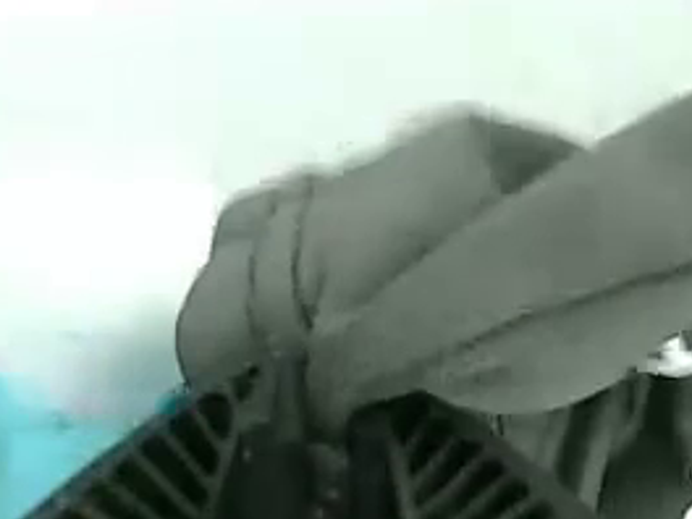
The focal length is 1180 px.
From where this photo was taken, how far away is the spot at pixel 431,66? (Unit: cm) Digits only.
24.8

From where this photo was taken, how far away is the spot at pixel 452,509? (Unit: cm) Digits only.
10.6

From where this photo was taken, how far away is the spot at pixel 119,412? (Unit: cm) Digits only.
26.8

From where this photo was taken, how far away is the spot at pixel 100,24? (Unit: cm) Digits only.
25.5

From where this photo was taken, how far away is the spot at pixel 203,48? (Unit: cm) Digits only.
25.3

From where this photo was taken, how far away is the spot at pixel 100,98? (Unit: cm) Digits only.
25.7

